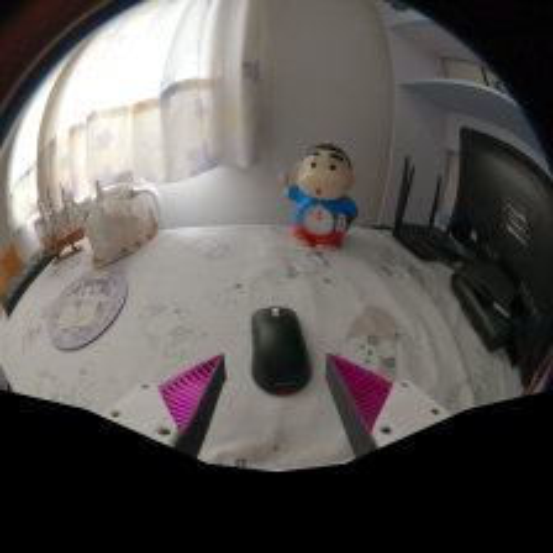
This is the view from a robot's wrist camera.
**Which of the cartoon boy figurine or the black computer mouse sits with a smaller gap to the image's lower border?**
The black computer mouse

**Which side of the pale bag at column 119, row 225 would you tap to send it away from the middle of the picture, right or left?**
Right

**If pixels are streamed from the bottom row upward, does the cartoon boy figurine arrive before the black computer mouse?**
No

